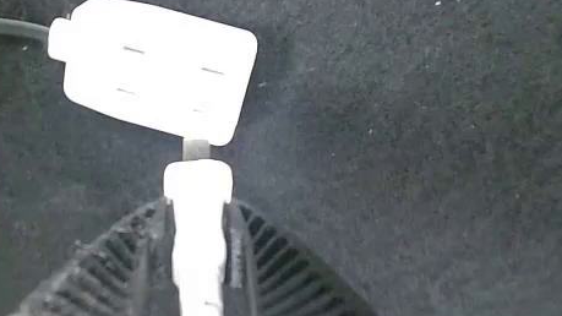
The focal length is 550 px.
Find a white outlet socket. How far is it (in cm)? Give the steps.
Location: (158, 69)
Edge pixels: (48, 39), (245, 92)
Size in pixels = sqrt((245 - 48)^2 + (92 - 39)^2) = 204 px
Real size: about 5.5 cm
Distance from the camera = focal length * real size / size in pixels = 550 * 5.5 / 204 = 14.8 cm
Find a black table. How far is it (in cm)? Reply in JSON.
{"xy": [458, 41], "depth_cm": 15.7}
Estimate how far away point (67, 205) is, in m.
0.185
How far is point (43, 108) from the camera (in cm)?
17.1
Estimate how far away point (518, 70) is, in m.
0.159
